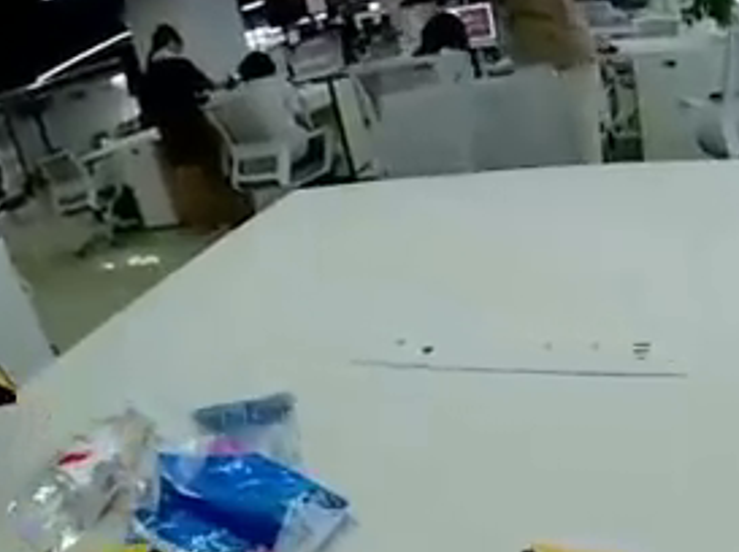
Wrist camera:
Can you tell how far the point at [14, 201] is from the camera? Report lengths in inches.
184.0 inches
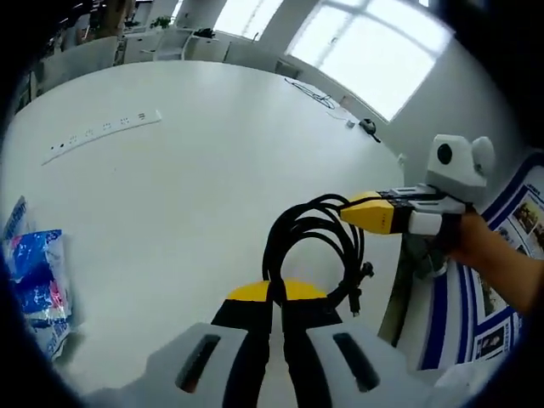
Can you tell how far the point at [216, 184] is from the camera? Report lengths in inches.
10.2 inches
